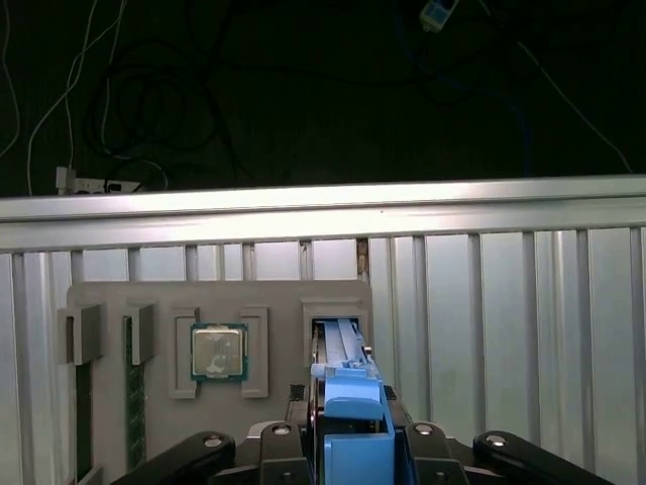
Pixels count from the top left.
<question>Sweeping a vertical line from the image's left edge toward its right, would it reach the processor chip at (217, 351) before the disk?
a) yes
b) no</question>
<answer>a</answer>
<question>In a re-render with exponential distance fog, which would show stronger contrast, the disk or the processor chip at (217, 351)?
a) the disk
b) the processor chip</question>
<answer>a</answer>
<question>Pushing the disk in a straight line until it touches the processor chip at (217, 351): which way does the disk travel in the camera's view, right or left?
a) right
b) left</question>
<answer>b</answer>
